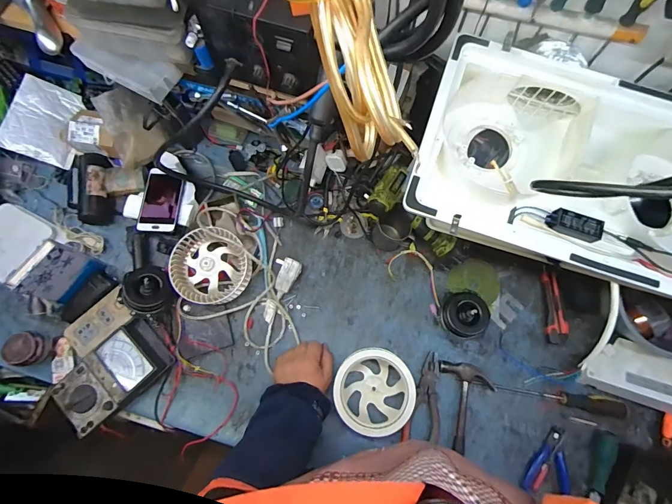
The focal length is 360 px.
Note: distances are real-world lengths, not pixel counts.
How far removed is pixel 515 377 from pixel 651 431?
269mm

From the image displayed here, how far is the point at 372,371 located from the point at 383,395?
0.154 ft

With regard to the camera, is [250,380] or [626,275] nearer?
[626,275]

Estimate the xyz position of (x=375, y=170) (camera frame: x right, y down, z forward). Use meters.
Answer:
(0.081, -0.169, 0.747)

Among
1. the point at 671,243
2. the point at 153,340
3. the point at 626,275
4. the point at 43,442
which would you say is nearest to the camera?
the point at 626,275

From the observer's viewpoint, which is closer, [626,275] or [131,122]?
[626,275]

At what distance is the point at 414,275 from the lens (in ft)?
2.498

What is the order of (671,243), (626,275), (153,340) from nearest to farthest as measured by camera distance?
(626,275), (671,243), (153,340)

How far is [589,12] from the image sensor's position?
21.85 inches

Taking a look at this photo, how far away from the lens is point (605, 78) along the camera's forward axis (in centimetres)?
55.3

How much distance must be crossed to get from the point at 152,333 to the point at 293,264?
1.045ft

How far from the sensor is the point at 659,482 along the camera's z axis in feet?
1.960

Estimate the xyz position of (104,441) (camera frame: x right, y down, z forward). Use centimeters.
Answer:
(-82.1, 67.2, 127.9)

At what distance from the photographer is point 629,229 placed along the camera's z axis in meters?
0.538

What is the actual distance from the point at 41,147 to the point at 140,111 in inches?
9.73

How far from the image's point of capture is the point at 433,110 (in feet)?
1.777

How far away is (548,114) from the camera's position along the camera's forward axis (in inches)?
24.93

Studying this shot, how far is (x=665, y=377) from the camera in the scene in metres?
0.650

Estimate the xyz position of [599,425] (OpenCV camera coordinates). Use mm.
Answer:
(496, 326, 677)

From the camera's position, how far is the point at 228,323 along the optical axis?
28.80 inches

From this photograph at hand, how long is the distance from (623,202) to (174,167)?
81.6 centimetres

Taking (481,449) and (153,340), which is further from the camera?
(153,340)

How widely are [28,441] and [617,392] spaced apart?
152.7cm
